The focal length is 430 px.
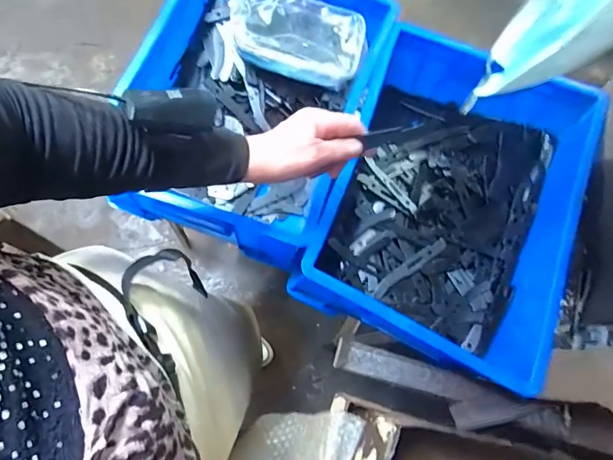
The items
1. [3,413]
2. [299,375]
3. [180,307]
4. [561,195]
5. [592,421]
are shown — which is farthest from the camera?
[299,375]

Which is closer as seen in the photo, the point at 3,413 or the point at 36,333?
the point at 3,413

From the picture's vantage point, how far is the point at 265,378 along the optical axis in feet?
3.990

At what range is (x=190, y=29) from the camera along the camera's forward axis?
656 mm

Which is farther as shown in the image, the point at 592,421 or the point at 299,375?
the point at 299,375

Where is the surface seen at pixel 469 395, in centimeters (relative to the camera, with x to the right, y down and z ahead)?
(20.1, 20.7, 55.6)

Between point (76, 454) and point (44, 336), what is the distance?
52 millimetres

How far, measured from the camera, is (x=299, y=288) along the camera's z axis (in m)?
0.607

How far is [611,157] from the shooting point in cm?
58.4

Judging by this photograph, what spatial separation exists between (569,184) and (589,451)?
338mm

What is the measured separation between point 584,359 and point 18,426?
1.701 feet

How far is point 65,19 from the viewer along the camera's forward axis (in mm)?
1548

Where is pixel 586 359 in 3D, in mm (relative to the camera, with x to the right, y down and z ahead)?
(289, 136, 478)

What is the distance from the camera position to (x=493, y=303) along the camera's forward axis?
61.0 centimetres

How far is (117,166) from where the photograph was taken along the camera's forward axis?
340 millimetres

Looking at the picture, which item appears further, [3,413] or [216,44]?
[216,44]

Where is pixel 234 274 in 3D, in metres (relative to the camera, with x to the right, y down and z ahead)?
(-0.215, 0.132, 1.262)

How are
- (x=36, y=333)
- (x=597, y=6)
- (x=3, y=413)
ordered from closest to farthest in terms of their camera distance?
(x=3, y=413) < (x=36, y=333) < (x=597, y=6)

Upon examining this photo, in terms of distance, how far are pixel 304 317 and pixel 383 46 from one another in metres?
0.800

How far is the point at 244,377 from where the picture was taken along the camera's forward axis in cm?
60.8

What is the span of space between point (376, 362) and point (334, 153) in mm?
287

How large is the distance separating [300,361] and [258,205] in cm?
71.5

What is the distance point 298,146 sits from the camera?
1.341 ft
